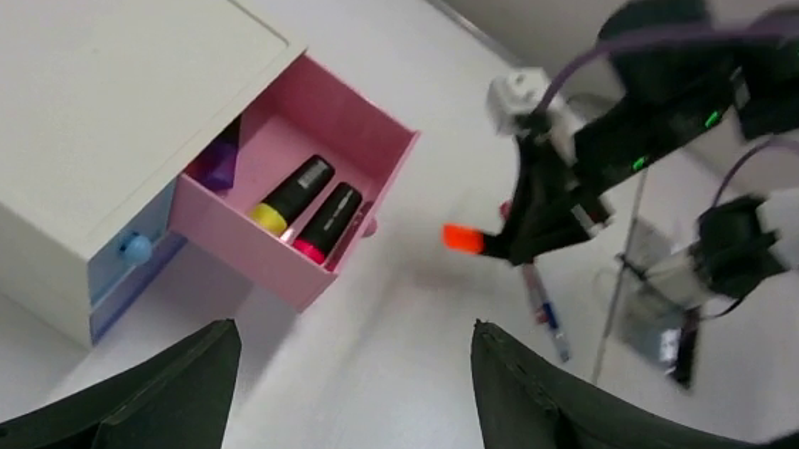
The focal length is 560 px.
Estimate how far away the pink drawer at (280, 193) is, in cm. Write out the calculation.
True size ≈ 16.2 cm
Edges: (231, 265), (353, 90)
Apparent size = √((353 - 231)² + (265 - 90)²) = 213 px
Distance from the camera = focal length · true size / apparent size = 560 · 16.2 / 213 = 42.6 cm
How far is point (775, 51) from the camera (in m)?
0.371
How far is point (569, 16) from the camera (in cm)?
79.6
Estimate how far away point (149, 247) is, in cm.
34.4
